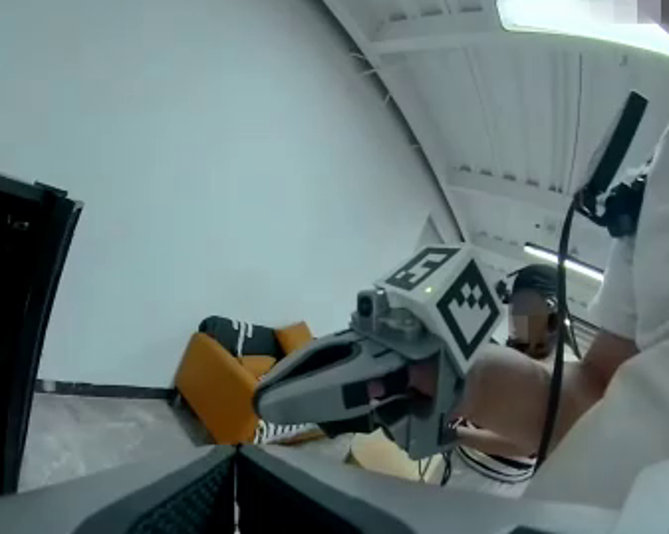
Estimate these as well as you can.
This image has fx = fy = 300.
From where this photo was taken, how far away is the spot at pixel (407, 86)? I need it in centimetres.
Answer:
227
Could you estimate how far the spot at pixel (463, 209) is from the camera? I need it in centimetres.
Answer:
388
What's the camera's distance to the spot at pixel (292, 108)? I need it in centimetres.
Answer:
166
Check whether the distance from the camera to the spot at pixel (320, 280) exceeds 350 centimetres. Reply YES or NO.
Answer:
NO
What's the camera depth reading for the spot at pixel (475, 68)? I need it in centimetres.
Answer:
189
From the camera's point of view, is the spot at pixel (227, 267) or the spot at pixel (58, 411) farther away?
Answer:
spot at pixel (227, 267)
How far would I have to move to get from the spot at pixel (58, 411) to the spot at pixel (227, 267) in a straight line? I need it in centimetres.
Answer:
119
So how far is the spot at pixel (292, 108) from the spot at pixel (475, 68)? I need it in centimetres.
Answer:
129
